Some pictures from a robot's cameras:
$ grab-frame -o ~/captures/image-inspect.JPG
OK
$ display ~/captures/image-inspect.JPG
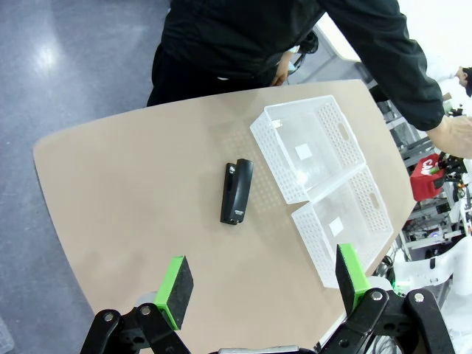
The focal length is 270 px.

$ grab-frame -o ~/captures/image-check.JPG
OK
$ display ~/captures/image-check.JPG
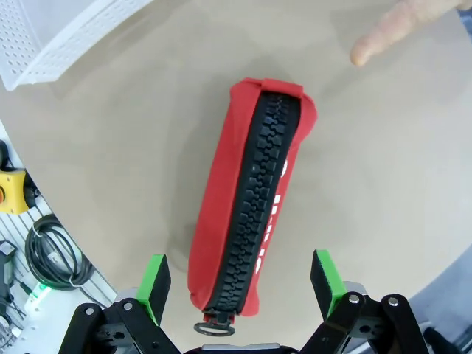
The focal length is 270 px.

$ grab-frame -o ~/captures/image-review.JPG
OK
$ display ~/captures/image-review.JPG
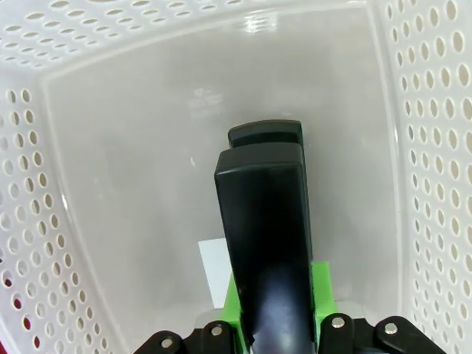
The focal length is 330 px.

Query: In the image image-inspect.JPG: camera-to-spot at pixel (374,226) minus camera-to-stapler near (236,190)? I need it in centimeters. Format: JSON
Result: {"value_cm": 23.8}
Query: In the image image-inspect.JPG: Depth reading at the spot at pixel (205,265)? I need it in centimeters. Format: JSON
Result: {"value_cm": 43.7}
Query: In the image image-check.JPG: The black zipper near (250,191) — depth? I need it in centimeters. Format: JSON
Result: {"value_cm": 16.5}
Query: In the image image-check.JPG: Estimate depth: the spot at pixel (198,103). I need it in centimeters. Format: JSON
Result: {"value_cm": 24.7}
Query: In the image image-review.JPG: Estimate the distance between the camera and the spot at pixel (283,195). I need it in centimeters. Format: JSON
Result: {"value_cm": 9.7}
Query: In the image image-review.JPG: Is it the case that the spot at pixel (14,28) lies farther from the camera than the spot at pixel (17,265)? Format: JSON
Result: {"value": false}
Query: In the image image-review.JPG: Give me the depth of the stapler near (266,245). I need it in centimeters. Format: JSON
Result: {"value_cm": 10.3}
